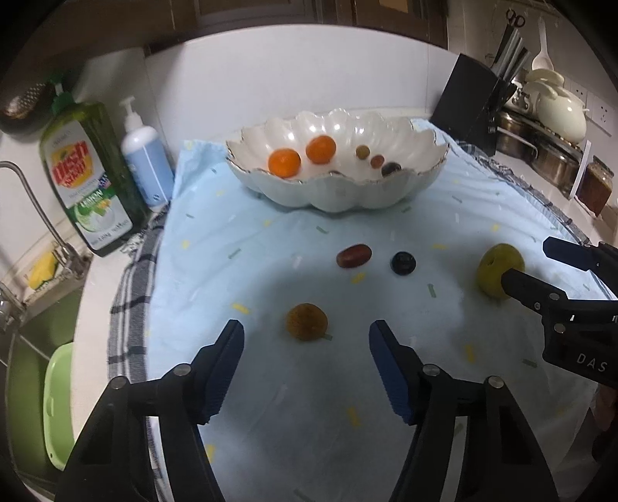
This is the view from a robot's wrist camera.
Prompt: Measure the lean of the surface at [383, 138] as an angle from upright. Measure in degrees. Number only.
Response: 43

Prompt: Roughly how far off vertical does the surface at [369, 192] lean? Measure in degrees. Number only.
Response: 25

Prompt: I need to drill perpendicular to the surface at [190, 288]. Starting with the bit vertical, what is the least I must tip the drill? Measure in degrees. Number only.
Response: 0

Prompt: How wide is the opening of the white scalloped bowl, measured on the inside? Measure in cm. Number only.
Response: 27

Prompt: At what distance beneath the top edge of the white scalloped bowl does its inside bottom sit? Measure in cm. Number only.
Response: 6

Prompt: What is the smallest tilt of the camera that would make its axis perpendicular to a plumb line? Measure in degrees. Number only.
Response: 45

